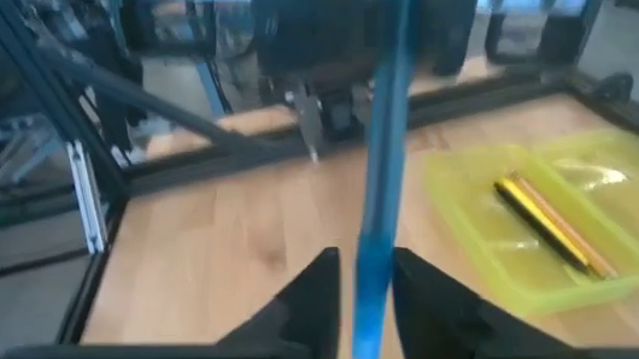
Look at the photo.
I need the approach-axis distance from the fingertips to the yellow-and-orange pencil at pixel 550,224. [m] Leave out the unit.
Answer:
0.292
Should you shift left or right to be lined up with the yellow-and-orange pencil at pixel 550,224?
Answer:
right
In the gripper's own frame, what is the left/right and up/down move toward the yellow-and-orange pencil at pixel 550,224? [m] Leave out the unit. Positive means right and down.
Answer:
(0.225, 0.113)
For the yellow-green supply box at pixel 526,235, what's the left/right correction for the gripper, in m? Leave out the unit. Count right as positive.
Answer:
0.201
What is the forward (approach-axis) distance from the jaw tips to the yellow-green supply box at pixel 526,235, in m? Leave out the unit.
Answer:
0.292
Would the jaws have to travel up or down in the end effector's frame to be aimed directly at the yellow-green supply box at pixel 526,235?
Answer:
down
